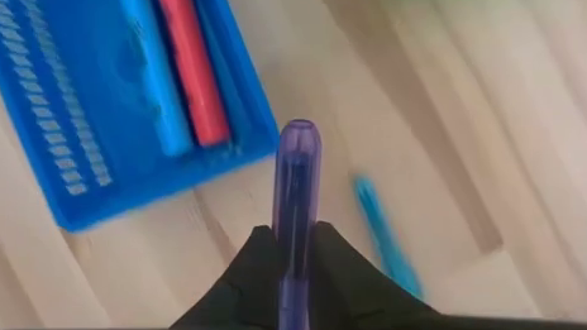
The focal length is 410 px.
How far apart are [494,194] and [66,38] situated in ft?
0.86

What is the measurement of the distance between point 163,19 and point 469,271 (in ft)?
0.74

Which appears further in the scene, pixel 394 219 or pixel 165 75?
pixel 394 219

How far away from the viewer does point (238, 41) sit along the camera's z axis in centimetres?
17.7

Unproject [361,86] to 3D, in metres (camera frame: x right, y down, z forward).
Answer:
(0.037, -0.044, 0.237)

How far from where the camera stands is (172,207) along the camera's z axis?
9.49 inches

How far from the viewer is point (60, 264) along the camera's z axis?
245mm

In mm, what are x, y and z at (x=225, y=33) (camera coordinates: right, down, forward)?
(-32, -61, 189)

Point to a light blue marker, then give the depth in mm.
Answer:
[143, 44], 214 mm

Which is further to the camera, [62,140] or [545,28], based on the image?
[545,28]

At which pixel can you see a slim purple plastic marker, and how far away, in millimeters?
[296,215], 102 millimeters

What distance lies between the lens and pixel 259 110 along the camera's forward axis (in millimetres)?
180

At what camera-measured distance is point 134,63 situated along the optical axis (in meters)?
0.23

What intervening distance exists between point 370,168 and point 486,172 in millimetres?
64

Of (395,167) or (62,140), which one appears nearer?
(62,140)

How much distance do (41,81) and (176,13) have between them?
8.0 cm

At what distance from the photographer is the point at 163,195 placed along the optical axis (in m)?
0.18

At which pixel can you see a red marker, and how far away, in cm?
[186,51], 21.5 cm

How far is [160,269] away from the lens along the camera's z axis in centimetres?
24.5

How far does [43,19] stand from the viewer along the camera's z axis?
0.727ft
